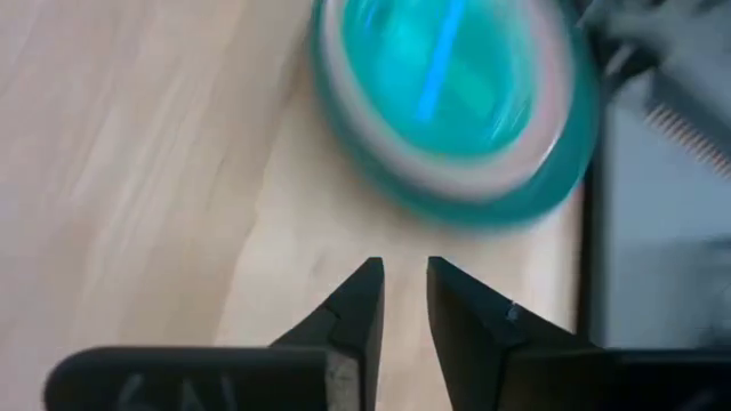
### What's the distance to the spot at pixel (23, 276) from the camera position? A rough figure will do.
That's 18 centimeters.

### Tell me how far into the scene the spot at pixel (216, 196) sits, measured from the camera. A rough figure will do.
I'd estimate 23 centimeters.

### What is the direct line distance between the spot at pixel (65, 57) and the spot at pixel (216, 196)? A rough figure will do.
approx 11 centimeters

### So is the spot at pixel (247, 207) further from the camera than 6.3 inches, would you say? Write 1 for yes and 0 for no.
1

